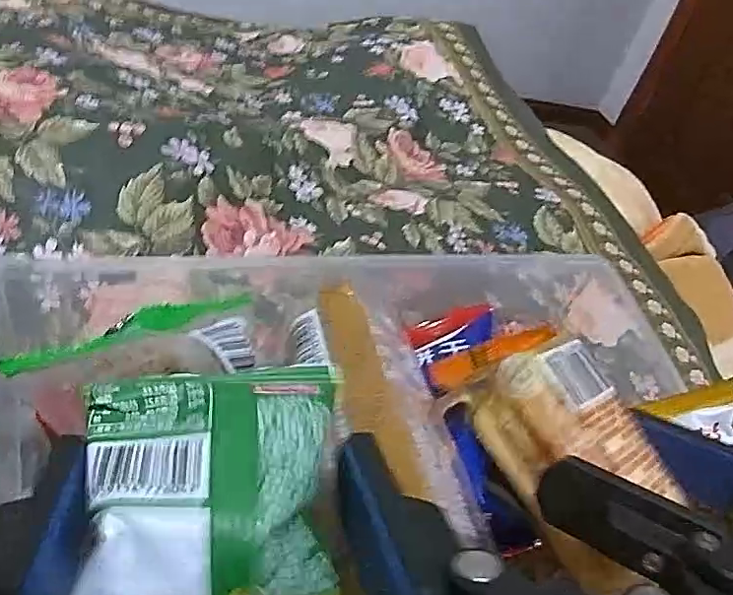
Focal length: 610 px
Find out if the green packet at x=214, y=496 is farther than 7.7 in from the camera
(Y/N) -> N
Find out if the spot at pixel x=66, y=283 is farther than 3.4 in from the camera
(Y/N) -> Y
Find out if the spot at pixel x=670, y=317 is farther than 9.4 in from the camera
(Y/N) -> Y
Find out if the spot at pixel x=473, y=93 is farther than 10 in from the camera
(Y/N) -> Y
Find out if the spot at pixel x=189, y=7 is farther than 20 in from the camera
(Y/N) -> Y
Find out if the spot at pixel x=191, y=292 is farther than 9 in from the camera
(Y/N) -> N
